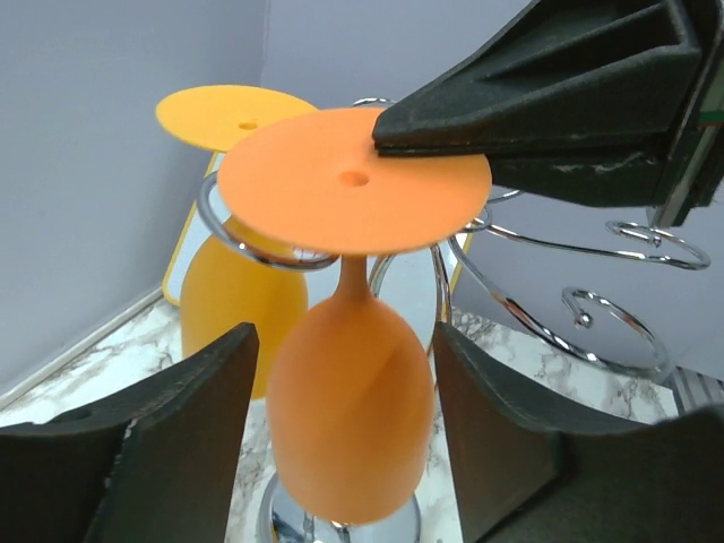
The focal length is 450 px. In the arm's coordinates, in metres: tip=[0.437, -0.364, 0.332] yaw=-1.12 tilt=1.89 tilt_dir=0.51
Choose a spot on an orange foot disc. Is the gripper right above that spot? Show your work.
Orange foot disc: at (308, 181)
Spot straight below the gripper: (339, 364)
Gap right in the image ≈ -0.018 m
Gap up in the image ≈ 0.000 m
Image right, in the arm's axes = (cos(yaw), sin(yaw)) = (cos(-1.12), sin(-1.12)) = (0.436, -0.900)
Image up, in the arm's axes = (-sin(yaw), cos(yaw)) = (0.900, 0.436)
Move = gap right · image right + gap up · image up = -0.018 · (0.436, -0.900) + 0.000 · (0.900, 0.436) = (-0.008, 0.016) m
Target = tip + move = (0.437, -0.364) + (-0.008, 0.016) = (0.429, -0.348) m
Distance to move = √((-0.008)² + 0.016²) = 0.018 m
Lined up (within 0.02 m)? 0.018 < 0.02, so yes
